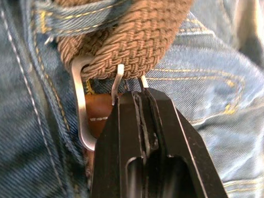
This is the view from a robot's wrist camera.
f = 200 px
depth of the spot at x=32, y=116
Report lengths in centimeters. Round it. Looks like 9 centimetres.
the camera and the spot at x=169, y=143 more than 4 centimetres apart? Yes
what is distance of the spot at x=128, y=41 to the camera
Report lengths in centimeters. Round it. That's 9 centimetres.
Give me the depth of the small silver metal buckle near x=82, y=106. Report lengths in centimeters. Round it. Roughly 9 centimetres from the viewpoint.
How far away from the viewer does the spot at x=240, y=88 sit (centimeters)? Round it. That's 19 centimetres.
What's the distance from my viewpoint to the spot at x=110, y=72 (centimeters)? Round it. Roughly 10 centimetres from the viewpoint.
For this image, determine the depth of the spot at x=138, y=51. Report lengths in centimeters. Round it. The depth is 9 centimetres.
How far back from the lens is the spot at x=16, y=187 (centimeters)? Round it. Approximately 8 centimetres.
